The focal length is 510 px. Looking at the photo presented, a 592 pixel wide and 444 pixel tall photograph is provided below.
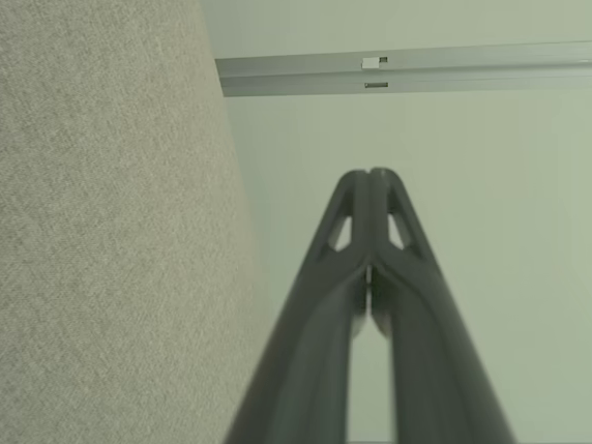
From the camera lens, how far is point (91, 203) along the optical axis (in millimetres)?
243

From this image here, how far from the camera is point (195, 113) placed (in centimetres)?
35.3

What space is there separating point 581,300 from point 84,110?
3.012 ft

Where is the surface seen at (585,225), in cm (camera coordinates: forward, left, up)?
(78.7, -47.8, -0.8)

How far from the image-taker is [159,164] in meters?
0.303

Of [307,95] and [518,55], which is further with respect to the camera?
[307,95]

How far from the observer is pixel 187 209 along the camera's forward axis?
13.44 inches

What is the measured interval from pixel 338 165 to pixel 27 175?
0.631m

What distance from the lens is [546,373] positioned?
3.317 ft

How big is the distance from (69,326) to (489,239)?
0.743 m

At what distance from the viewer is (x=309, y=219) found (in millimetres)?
884

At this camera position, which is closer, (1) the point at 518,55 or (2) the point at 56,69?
(2) the point at 56,69

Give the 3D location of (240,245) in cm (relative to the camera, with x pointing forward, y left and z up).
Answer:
(45.0, 4.6, -1.9)

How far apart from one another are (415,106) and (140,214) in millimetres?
532

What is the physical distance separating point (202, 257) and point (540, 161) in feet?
1.920

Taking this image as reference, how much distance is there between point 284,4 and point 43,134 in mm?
526

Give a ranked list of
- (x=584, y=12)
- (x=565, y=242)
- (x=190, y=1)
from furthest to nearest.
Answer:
(x=565, y=242) > (x=584, y=12) > (x=190, y=1)

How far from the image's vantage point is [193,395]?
0.358m

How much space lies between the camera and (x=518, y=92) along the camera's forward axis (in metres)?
0.673

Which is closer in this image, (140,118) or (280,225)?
(140,118)

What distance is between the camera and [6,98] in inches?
7.53

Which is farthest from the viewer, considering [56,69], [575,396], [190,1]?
[575,396]

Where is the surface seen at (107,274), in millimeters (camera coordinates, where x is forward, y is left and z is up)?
(259, 90, -25)
